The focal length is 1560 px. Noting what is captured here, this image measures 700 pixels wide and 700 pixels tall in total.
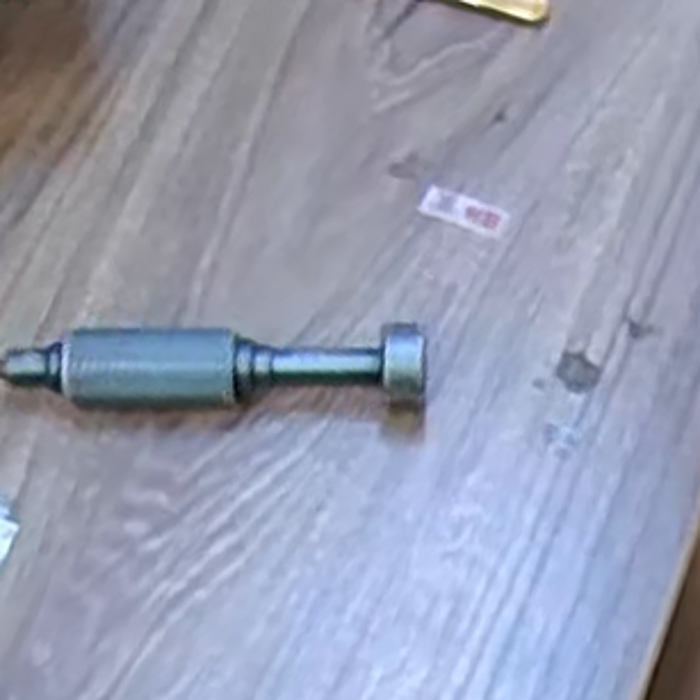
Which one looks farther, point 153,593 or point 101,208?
point 101,208

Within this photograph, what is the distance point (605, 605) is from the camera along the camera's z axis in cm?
30.0

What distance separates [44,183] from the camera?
1.173 ft

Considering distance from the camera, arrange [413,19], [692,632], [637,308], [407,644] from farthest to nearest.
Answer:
[692,632] > [413,19] > [637,308] > [407,644]

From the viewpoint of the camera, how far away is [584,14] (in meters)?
0.377

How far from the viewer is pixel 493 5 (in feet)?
1.246

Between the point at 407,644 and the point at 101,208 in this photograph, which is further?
the point at 101,208

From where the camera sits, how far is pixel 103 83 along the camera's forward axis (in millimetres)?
374

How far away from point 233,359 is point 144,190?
0.059m

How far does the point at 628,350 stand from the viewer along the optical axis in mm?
331

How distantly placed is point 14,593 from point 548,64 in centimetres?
17.2

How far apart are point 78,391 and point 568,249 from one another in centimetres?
11.0

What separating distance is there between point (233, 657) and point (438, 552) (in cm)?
4.5

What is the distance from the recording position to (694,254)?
1.122 feet

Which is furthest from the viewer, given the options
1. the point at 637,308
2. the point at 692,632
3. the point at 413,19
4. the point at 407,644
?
the point at 692,632

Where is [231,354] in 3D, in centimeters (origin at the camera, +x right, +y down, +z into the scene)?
(-2.4, 0.1, 31.7)

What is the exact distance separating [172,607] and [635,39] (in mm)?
177

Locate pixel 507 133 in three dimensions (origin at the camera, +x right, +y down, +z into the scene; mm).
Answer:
(37, -50, 361)

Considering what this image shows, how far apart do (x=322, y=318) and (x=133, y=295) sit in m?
0.041

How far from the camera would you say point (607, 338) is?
1.091 ft

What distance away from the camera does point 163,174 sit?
35.8 centimetres

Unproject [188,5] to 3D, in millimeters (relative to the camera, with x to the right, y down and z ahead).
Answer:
(-39, -84, 386)

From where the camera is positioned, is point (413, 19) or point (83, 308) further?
point (413, 19)
